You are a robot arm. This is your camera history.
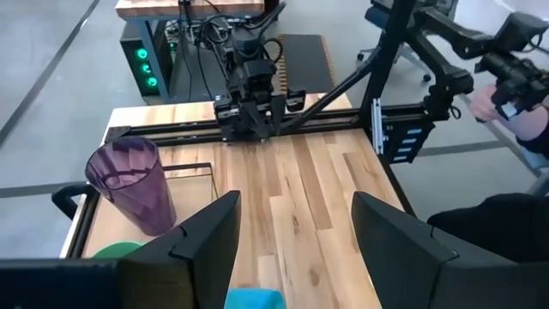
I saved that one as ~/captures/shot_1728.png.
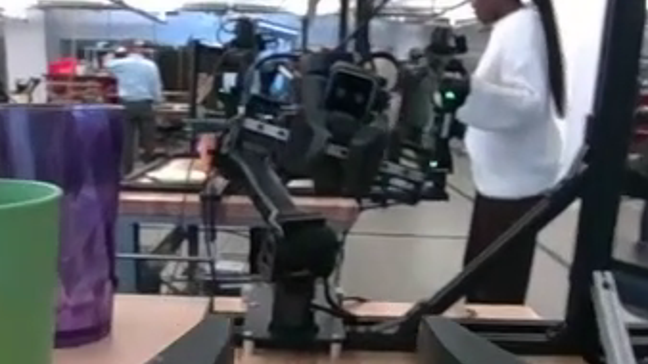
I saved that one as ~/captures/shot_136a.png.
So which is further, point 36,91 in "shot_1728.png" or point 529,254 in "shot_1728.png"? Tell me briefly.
Point 36,91 in "shot_1728.png", I'd say.
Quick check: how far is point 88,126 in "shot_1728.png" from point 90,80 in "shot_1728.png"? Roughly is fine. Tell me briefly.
Roughly 0.7 m in a straight line.
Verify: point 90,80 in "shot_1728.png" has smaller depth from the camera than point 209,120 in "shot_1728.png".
Nope.
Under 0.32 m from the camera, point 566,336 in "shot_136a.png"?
Nope.
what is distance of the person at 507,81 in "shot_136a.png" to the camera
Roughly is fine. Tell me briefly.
Around 2.0 m.
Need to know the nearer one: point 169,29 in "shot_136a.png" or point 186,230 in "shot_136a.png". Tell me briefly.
Closer: point 186,230 in "shot_136a.png"
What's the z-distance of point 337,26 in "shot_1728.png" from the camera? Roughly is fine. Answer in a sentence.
That's 3.0 m.
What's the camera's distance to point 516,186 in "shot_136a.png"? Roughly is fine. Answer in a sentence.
It's about 2.0 m away.
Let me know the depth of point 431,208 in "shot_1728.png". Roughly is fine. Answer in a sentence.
The camera is 1.7 m from point 431,208 in "shot_1728.png".
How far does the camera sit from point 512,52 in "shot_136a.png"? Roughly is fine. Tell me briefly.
Looks like 2.0 m.
